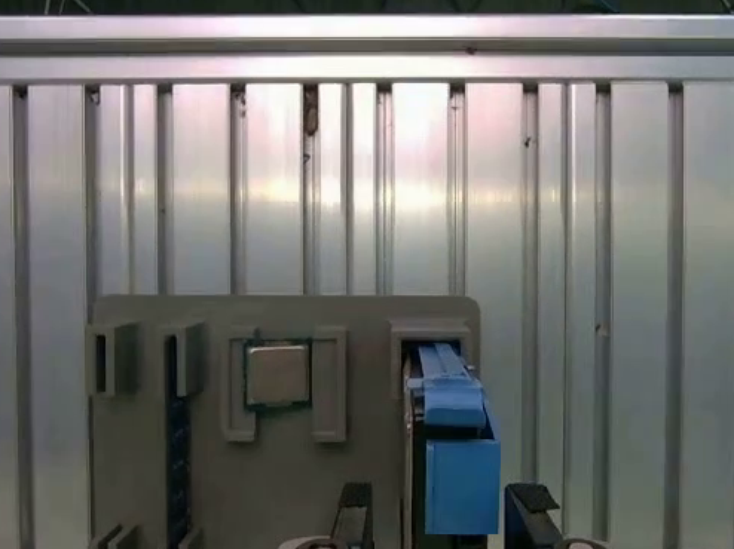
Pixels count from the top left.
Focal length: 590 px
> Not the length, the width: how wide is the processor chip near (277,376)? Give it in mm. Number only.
33
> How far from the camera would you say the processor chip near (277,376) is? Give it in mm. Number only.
305
